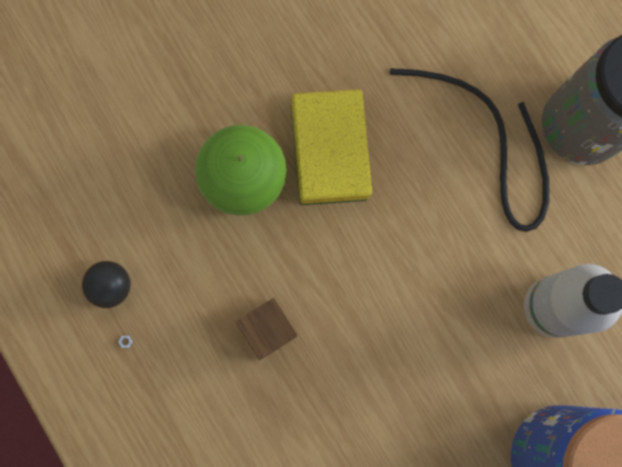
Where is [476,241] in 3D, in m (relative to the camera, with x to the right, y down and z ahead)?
(0.147, 0.007, 0.771)

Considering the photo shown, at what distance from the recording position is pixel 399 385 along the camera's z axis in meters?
0.745

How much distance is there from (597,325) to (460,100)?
242 millimetres

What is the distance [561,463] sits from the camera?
62.5cm

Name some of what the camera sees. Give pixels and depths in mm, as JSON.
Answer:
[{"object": "cube", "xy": [266, 329], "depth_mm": 710}]

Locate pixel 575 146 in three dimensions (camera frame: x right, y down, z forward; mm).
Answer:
(228, -75, 747)

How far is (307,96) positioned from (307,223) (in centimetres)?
11.0

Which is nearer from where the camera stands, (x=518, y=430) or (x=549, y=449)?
(x=549, y=449)

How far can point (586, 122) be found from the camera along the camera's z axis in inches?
27.66

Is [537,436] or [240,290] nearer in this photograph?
[537,436]

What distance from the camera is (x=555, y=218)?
779 millimetres

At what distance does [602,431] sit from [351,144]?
0.308 metres

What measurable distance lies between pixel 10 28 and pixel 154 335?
11.95 inches

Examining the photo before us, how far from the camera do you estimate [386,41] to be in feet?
2.615

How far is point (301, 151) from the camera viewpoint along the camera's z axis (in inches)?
29.41

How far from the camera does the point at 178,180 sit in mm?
763

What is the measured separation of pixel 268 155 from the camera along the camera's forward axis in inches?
27.80

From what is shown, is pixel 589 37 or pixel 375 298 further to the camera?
pixel 589 37
